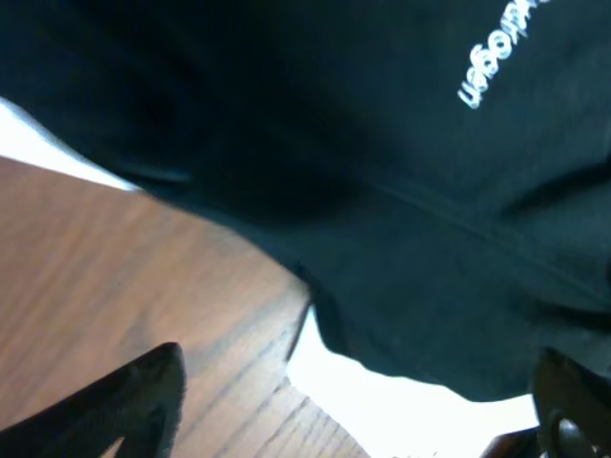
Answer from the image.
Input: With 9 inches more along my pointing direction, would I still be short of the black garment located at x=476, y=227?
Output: no
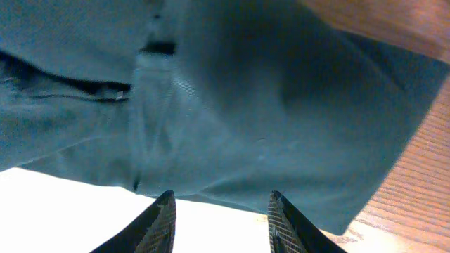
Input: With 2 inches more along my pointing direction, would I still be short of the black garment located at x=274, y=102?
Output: yes
